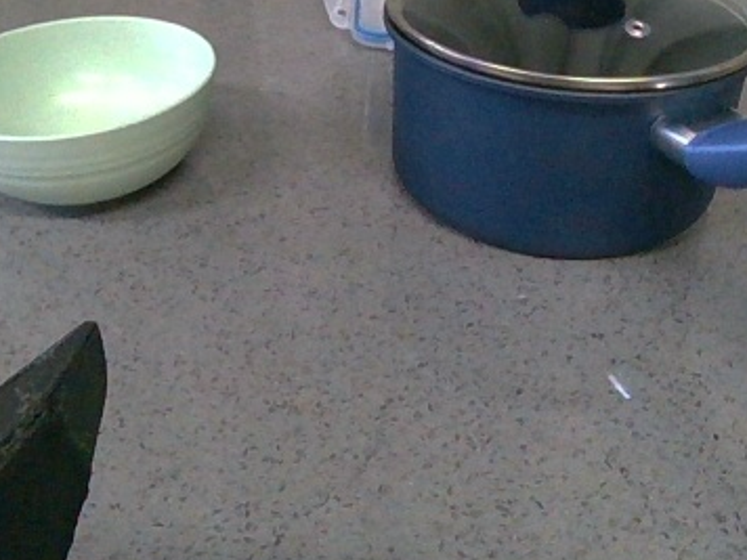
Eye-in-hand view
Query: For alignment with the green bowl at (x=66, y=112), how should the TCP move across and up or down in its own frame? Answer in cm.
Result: 16.9 centimeters left; 13.2 centimeters down
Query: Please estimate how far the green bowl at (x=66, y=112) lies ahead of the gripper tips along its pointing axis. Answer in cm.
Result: 32.3 centimeters
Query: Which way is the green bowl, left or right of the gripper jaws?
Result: left
